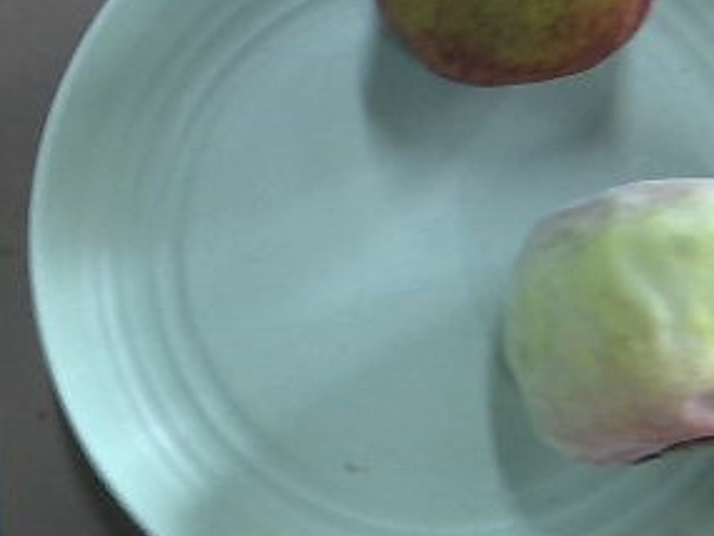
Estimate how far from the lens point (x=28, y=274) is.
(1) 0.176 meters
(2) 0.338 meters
2
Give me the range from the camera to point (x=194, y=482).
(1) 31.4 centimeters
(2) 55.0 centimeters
1
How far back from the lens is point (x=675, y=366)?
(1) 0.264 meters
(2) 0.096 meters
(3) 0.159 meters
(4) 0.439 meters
1
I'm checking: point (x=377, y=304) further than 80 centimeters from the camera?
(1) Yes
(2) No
2
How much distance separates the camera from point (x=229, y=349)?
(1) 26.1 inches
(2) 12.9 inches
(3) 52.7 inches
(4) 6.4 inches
2
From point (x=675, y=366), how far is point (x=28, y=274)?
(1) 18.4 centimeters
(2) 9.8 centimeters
1
